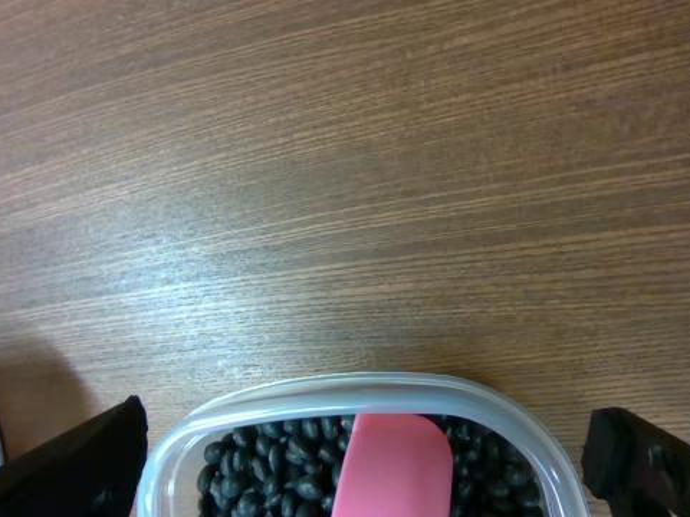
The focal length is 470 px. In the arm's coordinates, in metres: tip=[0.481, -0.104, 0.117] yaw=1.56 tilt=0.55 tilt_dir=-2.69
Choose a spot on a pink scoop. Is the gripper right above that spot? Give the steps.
Pink scoop: pixel (396, 476)
Going straight down, the gripper lands at: (422, 373)
Offset right in the picture ≈ -0.007 m
Offset up in the picture ≈ -0.031 m
Picture right, in the arm's axes = (cos(yaw), sin(yaw)) = (cos(1.56), sin(1.56)) = (0.011, 1.000)
Picture up, in the arm's axes = (-sin(yaw), cos(yaw)) = (-1.000, 0.011)
Move = offset right × picture right + offset up × picture up = -0.007 × (0.011, 1.000) + (-0.031) × (-1.000, 0.011) = (0.031, -0.007) m
Goal = tip + move = (0.481, -0.104) + (0.031, -0.007) = (0.512, -0.111) m
Length of the move = √(0.031² + (-0.007)²) = 0.032 m
Lined up (within 0.02 m)? 0.032 ≥ 0.02, so no
